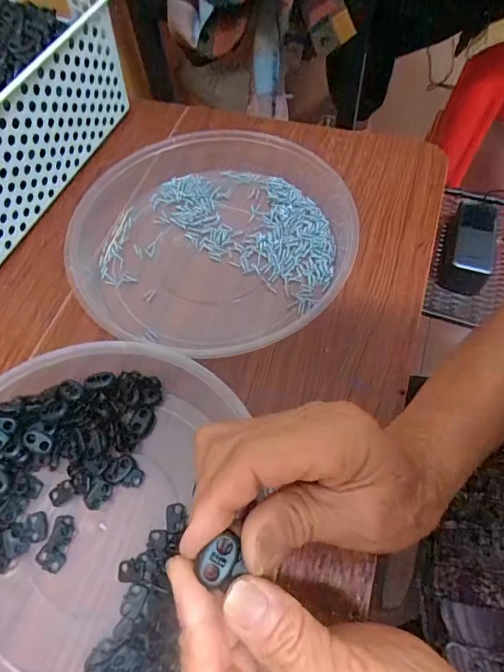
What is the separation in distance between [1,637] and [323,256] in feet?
1.129

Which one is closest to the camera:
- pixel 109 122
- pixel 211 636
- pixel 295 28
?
pixel 211 636

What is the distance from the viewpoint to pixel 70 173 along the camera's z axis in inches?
17.17

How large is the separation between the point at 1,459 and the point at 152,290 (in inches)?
6.64

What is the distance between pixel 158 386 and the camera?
318 mm

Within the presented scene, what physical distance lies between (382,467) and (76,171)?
418 millimetres

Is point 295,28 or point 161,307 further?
point 295,28

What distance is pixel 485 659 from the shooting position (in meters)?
0.258

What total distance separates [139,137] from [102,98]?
2.71 inches

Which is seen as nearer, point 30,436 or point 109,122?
point 30,436

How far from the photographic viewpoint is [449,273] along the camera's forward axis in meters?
0.616

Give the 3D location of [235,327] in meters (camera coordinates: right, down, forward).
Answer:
(-0.014, -0.007, 0.351)

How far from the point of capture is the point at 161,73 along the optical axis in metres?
0.915

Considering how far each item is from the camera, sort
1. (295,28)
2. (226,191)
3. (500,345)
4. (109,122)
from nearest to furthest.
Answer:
(500,345) → (226,191) → (109,122) → (295,28)

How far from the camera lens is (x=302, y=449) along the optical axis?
0.168m

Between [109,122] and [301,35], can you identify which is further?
[301,35]

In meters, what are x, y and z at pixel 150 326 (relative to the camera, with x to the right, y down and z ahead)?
(-0.083, -0.008, 0.355)

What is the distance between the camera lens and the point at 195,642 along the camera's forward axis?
0.149 meters

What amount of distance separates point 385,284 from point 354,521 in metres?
0.236

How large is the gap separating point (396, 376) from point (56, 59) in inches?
15.25

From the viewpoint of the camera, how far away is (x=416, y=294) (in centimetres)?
35.7

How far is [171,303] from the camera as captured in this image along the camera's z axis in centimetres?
36.5

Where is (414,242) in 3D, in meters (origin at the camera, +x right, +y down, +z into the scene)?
(0.145, -0.083, 0.387)
